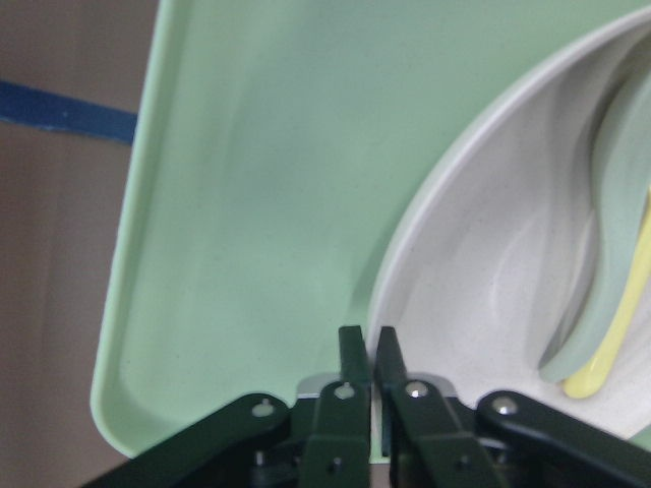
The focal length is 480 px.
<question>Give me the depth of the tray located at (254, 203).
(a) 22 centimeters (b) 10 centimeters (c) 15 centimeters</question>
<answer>c</answer>
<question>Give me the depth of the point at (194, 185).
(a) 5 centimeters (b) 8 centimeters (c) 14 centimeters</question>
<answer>c</answer>
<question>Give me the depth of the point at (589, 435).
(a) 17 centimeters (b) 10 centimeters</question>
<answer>b</answer>
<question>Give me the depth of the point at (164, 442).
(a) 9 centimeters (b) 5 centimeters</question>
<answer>a</answer>
